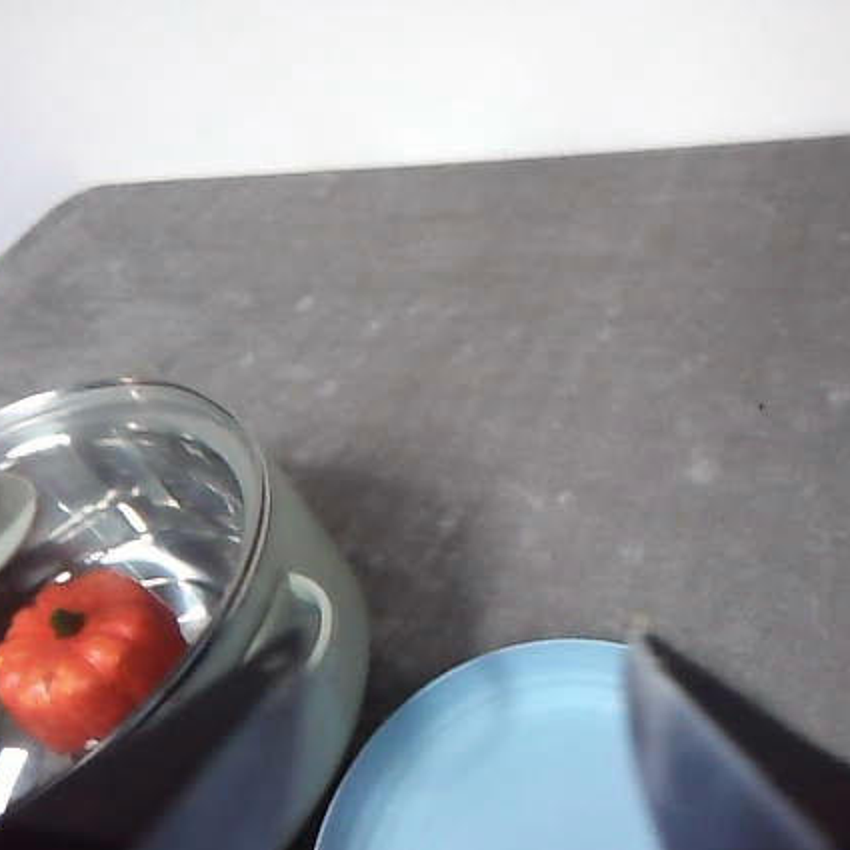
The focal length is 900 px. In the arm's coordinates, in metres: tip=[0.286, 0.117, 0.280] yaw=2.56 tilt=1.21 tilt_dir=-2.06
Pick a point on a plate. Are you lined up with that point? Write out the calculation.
Plate: pixel (495, 799)
Where the gripper would land, going straight down: below the picture
Offset right in the picture ≈ -0.048 m
Offset up in the picture ≈ 0.116 m
Picture right, in the arm's axes = (cos(yaw), sin(yaw)) = (cos(2.56), sin(2.56)) = (-0.836, 0.549)
Picture up, in the arm's axes = (-sin(yaw), cos(yaw)) = (-0.549, -0.836)
Move = offset right · picture right + offset up · picture up = -0.048 · (-0.836, 0.549) + 0.116 · (-0.549, -0.836) = (-0.024, -0.123) m
New position = tip + move = (0.286, 0.117) + (-0.024, -0.123) = (0.262, -0.006) m
Distance to move = √((-0.024)² + (-0.123)²) = 0.125 m
Lined up (within 0.02 m)? 0.125 ≥ 0.02, so no
